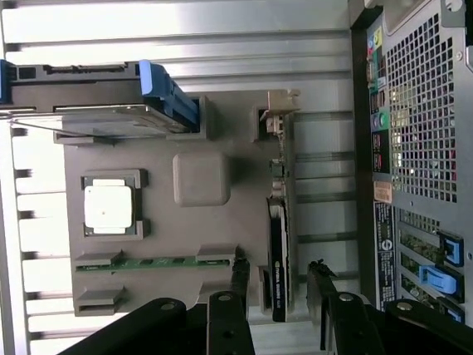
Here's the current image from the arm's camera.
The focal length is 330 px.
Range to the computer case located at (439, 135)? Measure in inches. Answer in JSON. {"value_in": 7.7}
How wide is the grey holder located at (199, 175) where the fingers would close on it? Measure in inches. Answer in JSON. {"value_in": 1.2}
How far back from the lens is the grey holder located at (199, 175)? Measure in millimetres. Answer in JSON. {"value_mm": 172}
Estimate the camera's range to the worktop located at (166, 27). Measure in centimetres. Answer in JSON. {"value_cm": 31.3}
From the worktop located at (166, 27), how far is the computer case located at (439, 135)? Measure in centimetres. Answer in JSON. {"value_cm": 26.0}
